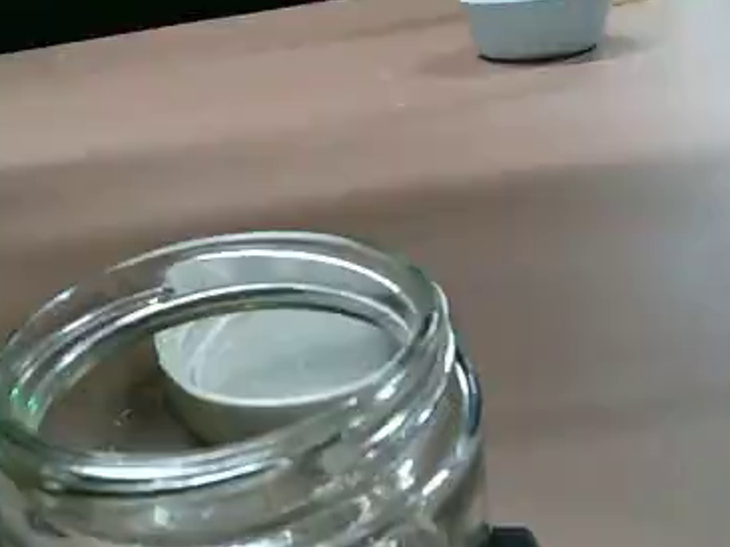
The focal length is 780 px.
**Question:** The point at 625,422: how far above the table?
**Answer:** 0 mm.

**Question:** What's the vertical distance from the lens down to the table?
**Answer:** 129 mm.

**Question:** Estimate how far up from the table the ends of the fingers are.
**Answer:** 16 mm.

